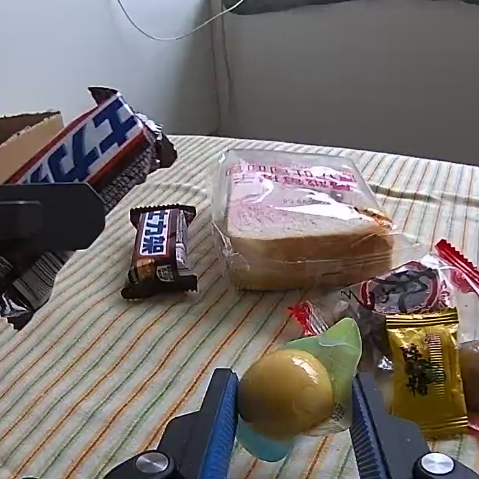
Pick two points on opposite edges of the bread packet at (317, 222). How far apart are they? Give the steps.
Real size ≈ 8.9 cm
Endpoints: (212, 216), (395, 227)
Size in pixels = √((395 - 212)² + (227 - 216)²) = 183 px
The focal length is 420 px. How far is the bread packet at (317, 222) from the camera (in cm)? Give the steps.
Depth = focal length × real size / size in pixels = 420 × 8.9 / 183 = 20.4 cm
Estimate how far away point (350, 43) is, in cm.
65.7
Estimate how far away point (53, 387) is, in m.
0.15
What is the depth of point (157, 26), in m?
0.60
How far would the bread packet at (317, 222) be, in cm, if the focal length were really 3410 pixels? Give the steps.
Depth = focal length × real size / size in pixels = 3410 × 8.9 / 183 = 165.8 cm
